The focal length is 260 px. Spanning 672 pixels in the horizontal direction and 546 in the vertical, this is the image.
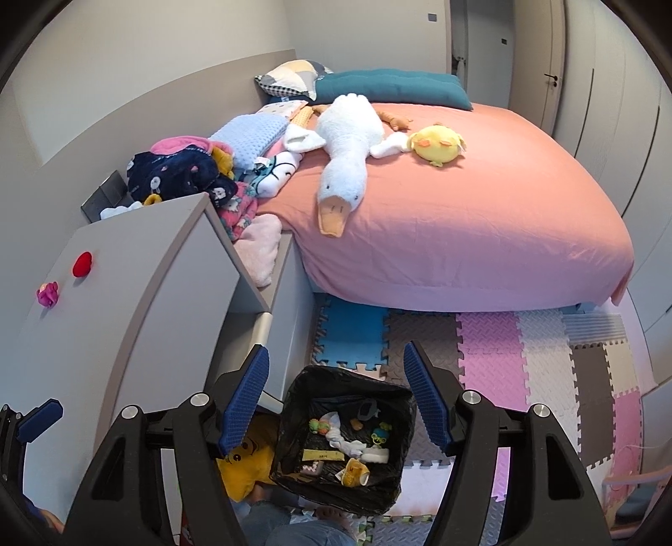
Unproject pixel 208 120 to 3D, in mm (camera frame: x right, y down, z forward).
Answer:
(-598, -760, 925)

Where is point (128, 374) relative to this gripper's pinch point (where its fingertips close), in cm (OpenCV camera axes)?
(-22.1, 6.1, 6.4)

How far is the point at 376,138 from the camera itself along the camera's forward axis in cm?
85.9

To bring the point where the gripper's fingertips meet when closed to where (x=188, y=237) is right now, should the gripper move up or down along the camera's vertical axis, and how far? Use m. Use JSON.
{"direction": "up", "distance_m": 0.098}

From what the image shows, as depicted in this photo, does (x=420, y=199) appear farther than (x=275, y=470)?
Yes

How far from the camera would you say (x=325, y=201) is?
0.67 m

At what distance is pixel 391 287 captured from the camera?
0.87 meters

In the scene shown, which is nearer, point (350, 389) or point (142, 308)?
point (142, 308)

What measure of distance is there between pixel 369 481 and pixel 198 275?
70.1 cm

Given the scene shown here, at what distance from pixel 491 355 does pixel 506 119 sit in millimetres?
1557

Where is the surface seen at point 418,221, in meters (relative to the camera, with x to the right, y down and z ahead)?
(0.233, -0.172, 0.695)

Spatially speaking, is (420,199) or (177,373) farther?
(420,199)

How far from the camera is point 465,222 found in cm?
67.6

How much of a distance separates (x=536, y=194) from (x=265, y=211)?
954mm

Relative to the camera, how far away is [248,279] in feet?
1.60

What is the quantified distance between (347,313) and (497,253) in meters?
0.62

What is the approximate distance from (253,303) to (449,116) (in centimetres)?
146.6

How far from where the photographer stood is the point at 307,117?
4.025ft

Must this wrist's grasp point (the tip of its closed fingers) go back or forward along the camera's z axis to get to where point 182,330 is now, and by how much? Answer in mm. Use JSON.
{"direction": "forward", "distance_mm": 168}

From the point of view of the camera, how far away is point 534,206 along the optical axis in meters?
0.66

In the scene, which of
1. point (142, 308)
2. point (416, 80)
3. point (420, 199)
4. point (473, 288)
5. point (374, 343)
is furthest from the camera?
point (416, 80)

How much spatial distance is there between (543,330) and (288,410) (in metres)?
1.08

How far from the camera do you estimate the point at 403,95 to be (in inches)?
52.77

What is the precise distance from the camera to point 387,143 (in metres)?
0.86

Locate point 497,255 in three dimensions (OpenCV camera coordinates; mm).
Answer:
(507, -86, 696)

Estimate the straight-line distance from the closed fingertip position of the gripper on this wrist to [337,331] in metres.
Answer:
0.90

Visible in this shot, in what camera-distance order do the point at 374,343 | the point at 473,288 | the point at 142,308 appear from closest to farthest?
the point at 142,308 < the point at 473,288 < the point at 374,343
